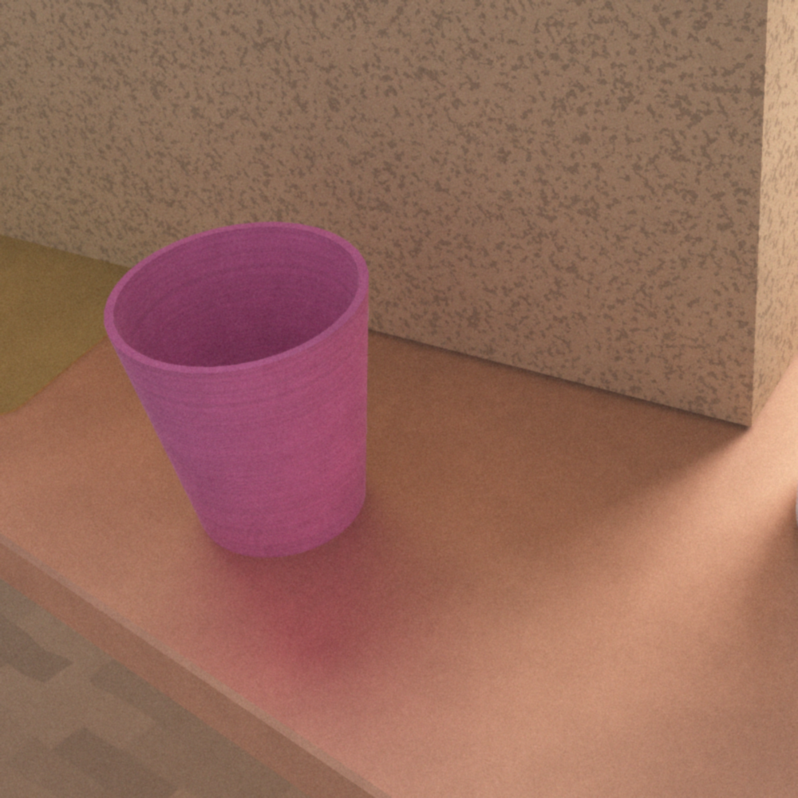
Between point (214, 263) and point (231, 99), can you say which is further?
point (231, 99)

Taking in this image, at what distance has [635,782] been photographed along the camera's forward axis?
39.9 cm

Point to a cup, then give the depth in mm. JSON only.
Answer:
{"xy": [264, 417], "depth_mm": 439}

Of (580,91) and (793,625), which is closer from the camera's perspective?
(793,625)

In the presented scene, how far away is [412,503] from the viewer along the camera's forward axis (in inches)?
19.68

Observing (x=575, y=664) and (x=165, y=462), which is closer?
(x=575, y=664)

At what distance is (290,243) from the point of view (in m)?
0.487

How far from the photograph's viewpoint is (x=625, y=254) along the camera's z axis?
494 millimetres

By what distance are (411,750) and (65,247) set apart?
0.336 metres

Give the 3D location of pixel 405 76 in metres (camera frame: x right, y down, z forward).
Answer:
(0.002, -0.111, 0.499)

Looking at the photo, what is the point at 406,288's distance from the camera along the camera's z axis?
22.03 inches

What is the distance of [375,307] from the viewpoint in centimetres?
57.5

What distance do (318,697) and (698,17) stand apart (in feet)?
0.760

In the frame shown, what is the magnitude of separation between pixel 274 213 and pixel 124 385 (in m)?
0.091

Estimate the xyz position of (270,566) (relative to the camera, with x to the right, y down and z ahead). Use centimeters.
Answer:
(-4.3, 5.6, 48.4)

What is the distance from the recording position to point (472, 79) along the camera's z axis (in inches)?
19.07

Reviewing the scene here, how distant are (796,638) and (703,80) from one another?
170mm

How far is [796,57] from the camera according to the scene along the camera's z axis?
0.449 meters
